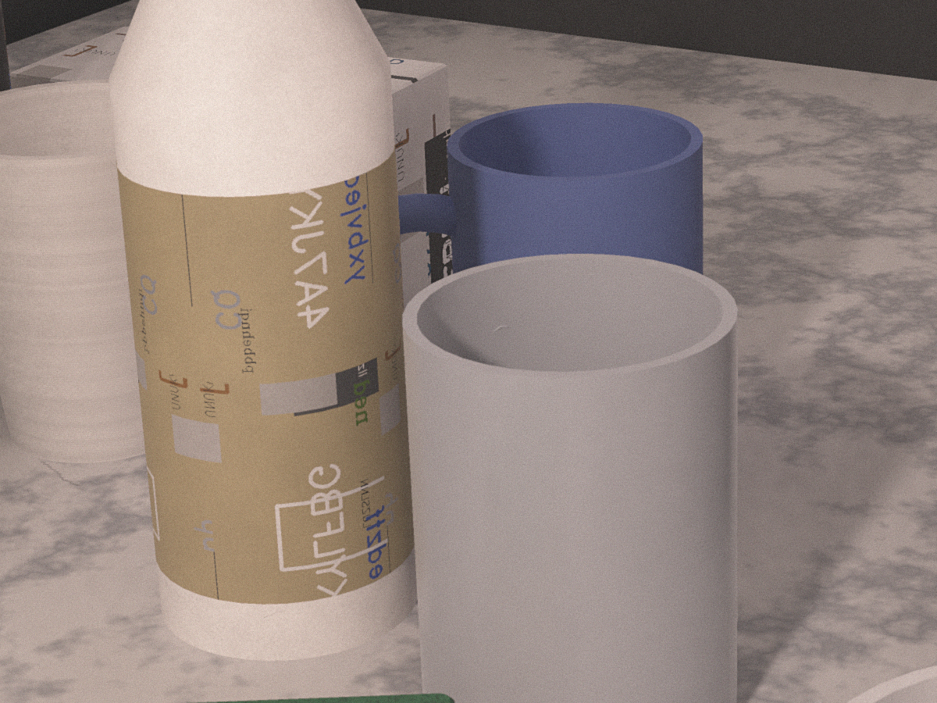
depth reading for the surface at (886, 284) (m): 0.78
farther one between the cup at (65, 278) and the surface at (308, 104): cup at (65, 278)
range to the mug at (575, 481) (m): 0.49
the surface at (675, 316) depth estimate (m): 0.54
Euclidean distance the cup at (65, 278) to the mug at (575, 481) (m): 0.21
camera proximity the surface at (711, 187) vs the surface at (151, 116): surface at (151, 116)
the surface at (295, 179) camera depth (m): 0.53
the surface at (415, 499) camera depth (m): 0.52
